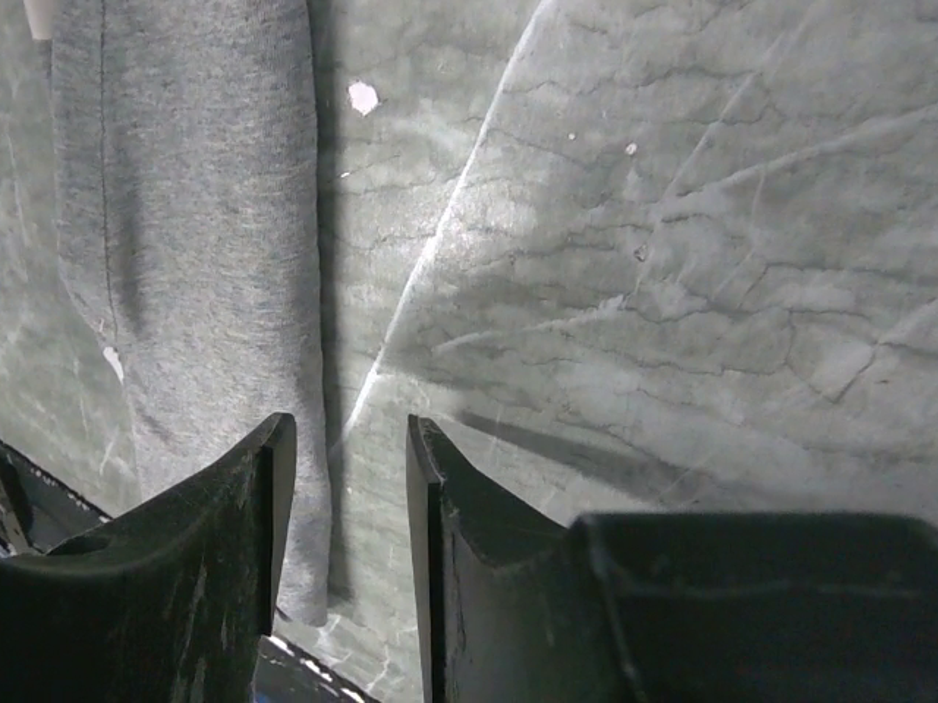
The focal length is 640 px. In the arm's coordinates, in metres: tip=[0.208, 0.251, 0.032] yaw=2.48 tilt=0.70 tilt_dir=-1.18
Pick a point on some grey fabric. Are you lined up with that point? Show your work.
Grey fabric: pixel (181, 73)
Where the gripper would land if lowered straight down: (401, 388)
Gap right in the picture ≈ -0.053 m
Gap up in the picture ≈ 0.071 m
Picture right, in the arm's axes = (cos(yaw), sin(yaw)) = (cos(2.48), sin(2.48)) = (-0.789, 0.614)
Picture up, in the arm's axes = (-sin(yaw), cos(yaw)) = (-0.614, -0.789)
Move = gap right × picture right + gap up × picture up = -0.053 × (-0.789, 0.614) + 0.071 × (-0.614, -0.789) = (-0.002, -0.089) m
New position = tip + move = (0.208, 0.251) + (-0.002, -0.089) = (0.206, 0.162) m
Length of the move = √((-0.002)² + (-0.089)²) = 0.089 m
Lined up (within 0.02 m)? 0.089 ≥ 0.02, so no
